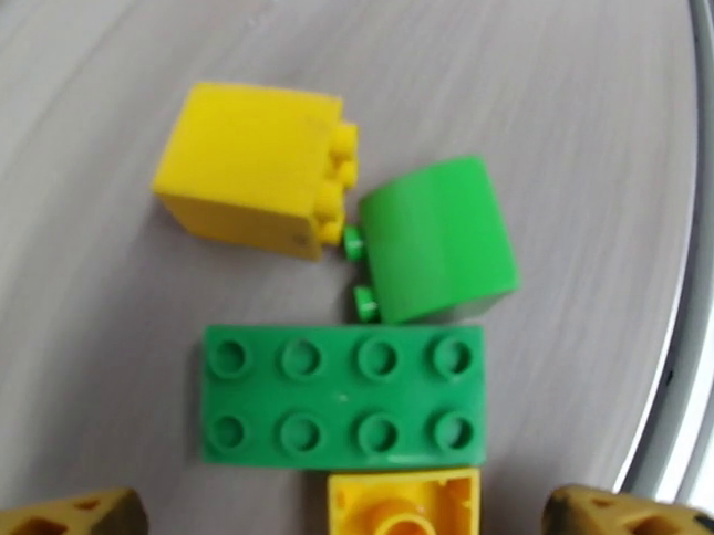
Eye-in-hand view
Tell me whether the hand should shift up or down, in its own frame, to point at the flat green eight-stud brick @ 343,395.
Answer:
up
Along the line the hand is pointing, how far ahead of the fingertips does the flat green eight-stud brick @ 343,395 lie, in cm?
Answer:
1.8 cm
